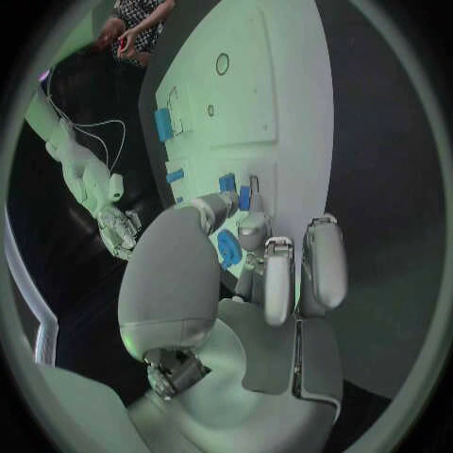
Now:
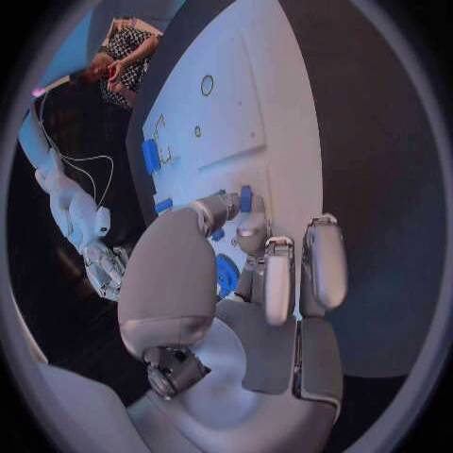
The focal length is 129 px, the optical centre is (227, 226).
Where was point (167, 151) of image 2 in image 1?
[180, 124]
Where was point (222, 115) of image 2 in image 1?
[236, 99]
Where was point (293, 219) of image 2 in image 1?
[295, 217]
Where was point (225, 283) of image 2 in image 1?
[227, 257]
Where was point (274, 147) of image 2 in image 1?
[285, 144]
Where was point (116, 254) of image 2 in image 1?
[128, 217]
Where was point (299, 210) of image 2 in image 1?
[302, 211]
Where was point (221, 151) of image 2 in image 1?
[232, 136]
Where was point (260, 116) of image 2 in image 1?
[274, 109]
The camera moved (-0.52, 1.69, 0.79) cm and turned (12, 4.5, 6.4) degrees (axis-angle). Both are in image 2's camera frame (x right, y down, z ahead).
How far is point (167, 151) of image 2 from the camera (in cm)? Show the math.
Match in image 1: (180, 124)
Lens distortion: too large to triangulate
Estimated depth ≈ 19.4 cm
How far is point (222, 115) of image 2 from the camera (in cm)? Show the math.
Match in image 1: (236, 99)
Lens distortion: too large to triangulate
Estimated depth ≈ 12.3 cm
